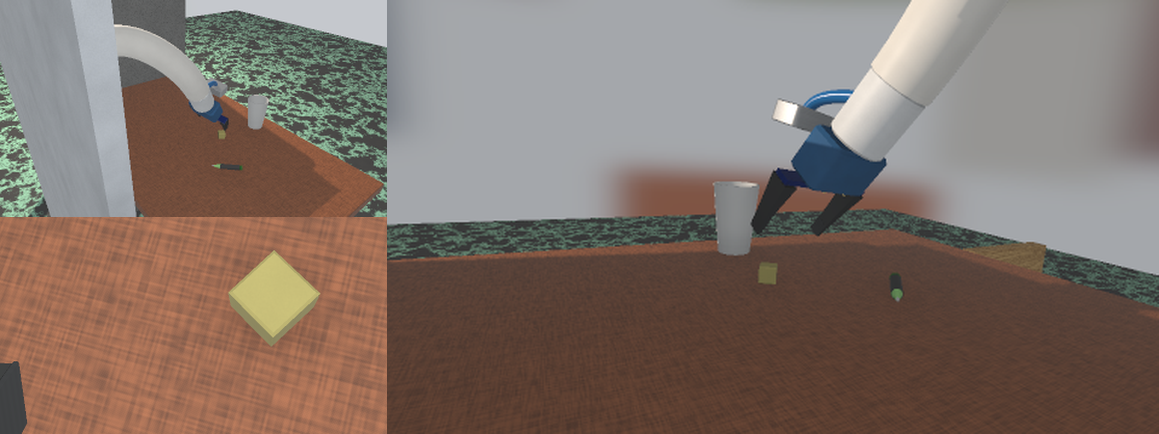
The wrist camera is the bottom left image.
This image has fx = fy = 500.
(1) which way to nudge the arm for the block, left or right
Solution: That's right.
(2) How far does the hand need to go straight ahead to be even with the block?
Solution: Approx. 6.3 centimetres.
